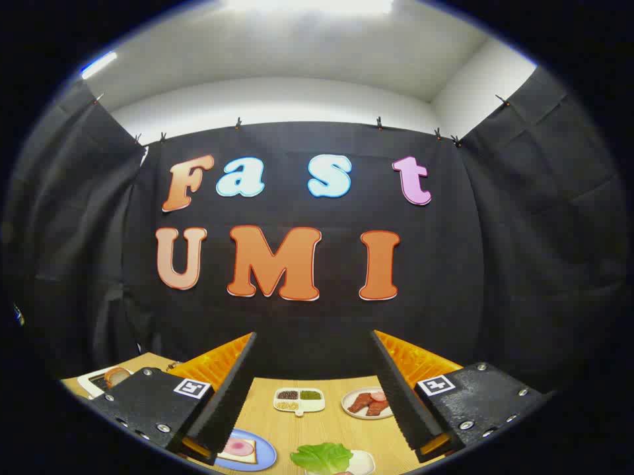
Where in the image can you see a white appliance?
[100,379]

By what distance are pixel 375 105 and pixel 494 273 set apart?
204.9cm

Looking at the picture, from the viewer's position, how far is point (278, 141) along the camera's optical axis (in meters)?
0.941

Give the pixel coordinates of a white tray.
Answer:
(361,462)

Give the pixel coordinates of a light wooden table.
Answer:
[309, 429]

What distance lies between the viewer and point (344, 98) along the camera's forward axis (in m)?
1.732

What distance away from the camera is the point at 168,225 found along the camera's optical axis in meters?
0.837

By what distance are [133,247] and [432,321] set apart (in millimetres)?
1465

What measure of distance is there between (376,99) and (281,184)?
74.60 inches

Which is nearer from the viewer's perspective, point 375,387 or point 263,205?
point 375,387

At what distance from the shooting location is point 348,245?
2.701 ft

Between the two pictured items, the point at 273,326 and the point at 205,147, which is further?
the point at 205,147

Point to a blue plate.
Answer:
(262,454)

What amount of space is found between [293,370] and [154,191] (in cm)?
120.2

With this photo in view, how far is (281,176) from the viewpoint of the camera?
88.5 cm

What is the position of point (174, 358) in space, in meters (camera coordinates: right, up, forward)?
(-0.704, -0.676, 0.726)

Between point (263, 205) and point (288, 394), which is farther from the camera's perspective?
point (263, 205)

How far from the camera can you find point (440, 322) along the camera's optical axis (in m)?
0.762

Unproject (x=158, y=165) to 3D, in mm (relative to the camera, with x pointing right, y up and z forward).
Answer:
(-901, 487, 923)

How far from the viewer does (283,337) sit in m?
0.745

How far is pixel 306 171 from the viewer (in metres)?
0.894
